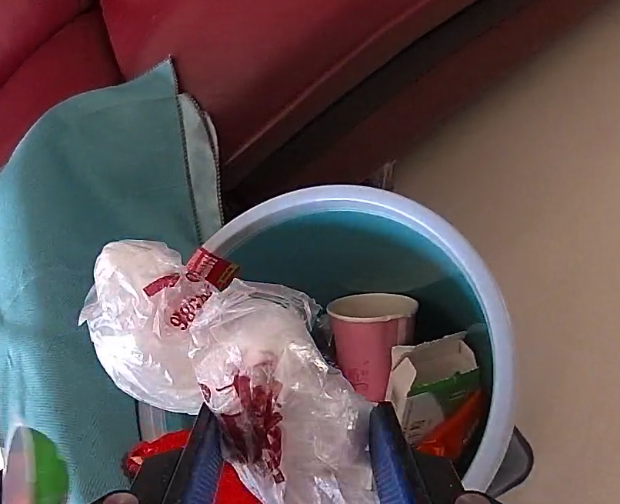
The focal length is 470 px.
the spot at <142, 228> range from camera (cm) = 43.8
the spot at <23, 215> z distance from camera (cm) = 34.8
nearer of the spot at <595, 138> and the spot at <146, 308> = spot at <146, 308>
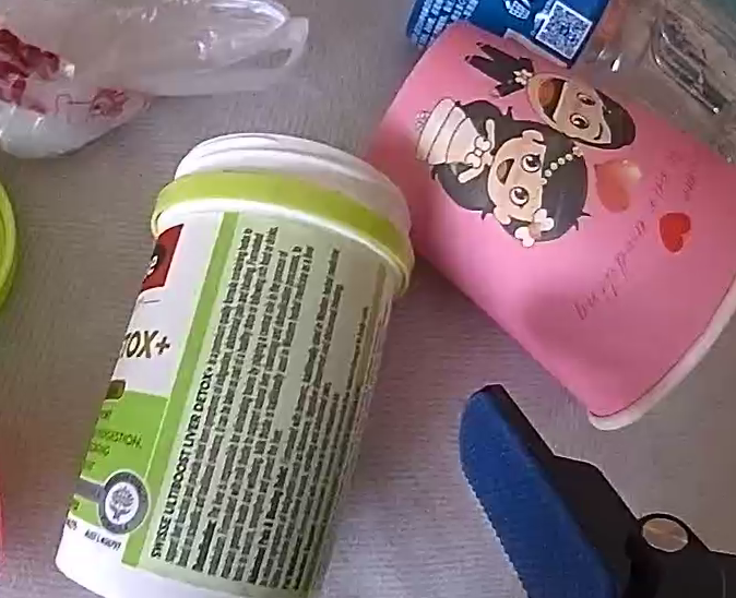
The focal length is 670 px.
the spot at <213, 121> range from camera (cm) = 17.6
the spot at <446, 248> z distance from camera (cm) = 14.9
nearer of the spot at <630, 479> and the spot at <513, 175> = spot at <513, 175>
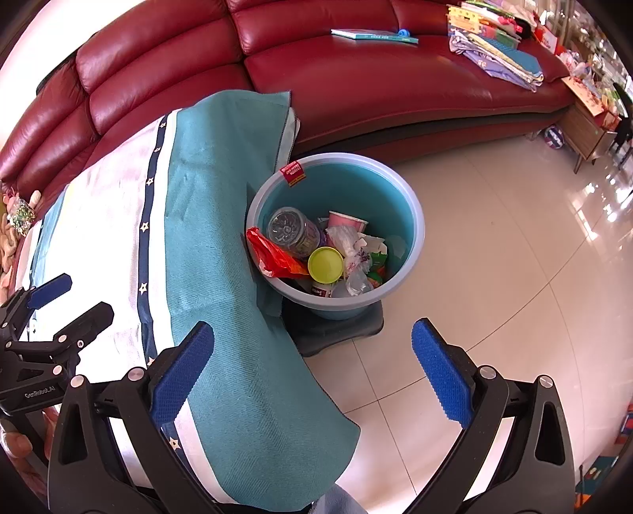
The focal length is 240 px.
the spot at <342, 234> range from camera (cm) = 36.3
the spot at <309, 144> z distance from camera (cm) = 52.0
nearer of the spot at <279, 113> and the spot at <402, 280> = spot at <402, 280>
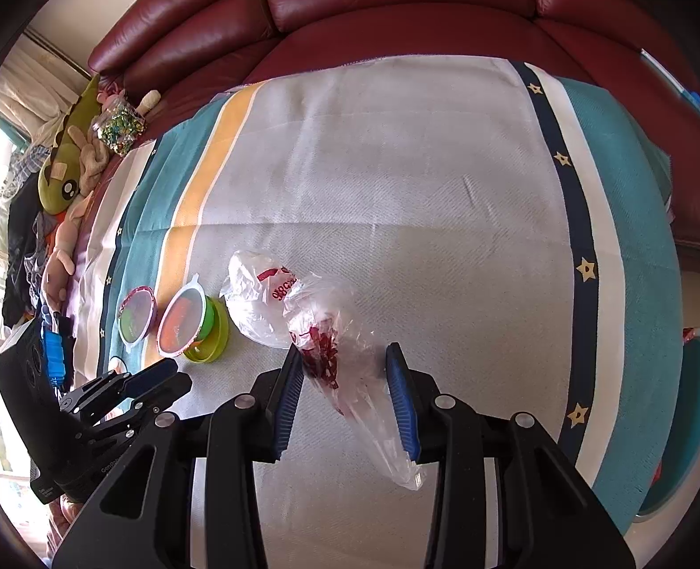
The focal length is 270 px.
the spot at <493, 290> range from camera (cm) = 14.4
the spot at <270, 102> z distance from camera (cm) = 25.8
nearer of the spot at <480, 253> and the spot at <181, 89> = spot at <480, 253>
